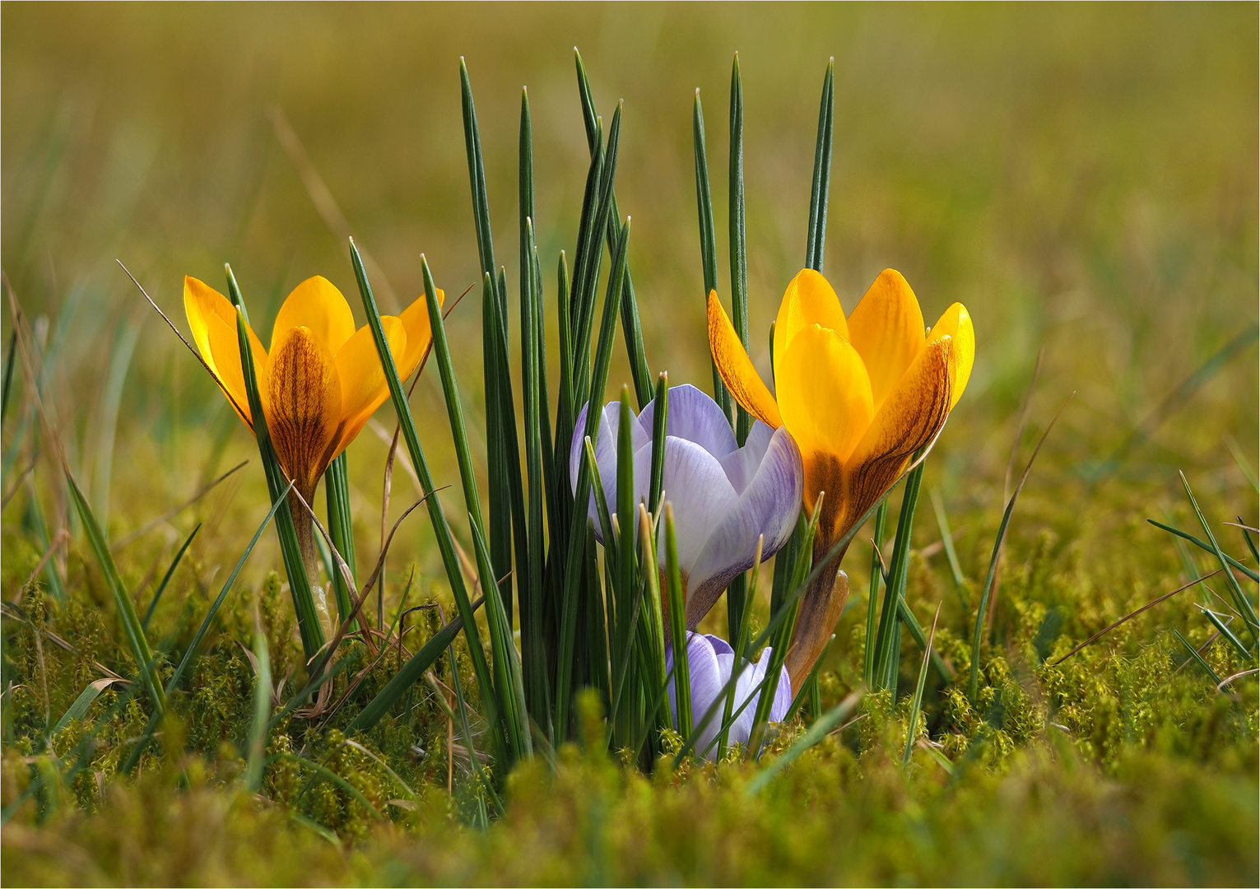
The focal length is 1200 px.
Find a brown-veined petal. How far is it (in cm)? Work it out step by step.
Position in the image: (899, 430)
Opposite edges: (834, 536), (953, 342)
Size in the image = sqrt((953 - 834)^2 + (536 - 342)^2) = 228 px
True size ≈ 3.8 cm
Depth = focal length * true size / size in the image = 1200 * 3.8 / 228 = 20.0 cm
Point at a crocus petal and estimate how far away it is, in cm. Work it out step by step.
Position in the image: (750, 525)
Opposite edges: (687, 623), (795, 444)
Size in the image = sqrt((795 - 687)^2 + (623 - 444)^2) = 209 px
True size ≈ 3.6 cm
Depth = focal length * true size / size in the image = 1200 * 3.6 / 209 = 20.7 cm
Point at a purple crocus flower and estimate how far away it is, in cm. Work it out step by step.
Position in the image: (704, 490)
Opposite edges: (583, 409), (778, 550)
Size in the image = sqrt((778 - 583)^2 + (550 - 409)^2) = 241 px
True size ≈ 4.2 cm
Depth = focal length * true size / size in the image = 1200 * 4.2 / 241 = 20.9 cm
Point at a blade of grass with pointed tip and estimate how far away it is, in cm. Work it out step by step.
Position in the image: (426, 477)
Opposite edges: (351, 242), (505, 756)
Size in the image = sqrt((505 - 351)^2 + (756 - 242)^2) = 537 px
True size ≈ 9.4 cm
Depth = focal length * true size / size in the image = 1200 * 9.4 / 537 = 21.0 cm
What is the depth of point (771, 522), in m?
0.21
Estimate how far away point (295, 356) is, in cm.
21.1
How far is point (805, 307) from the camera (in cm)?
21.7
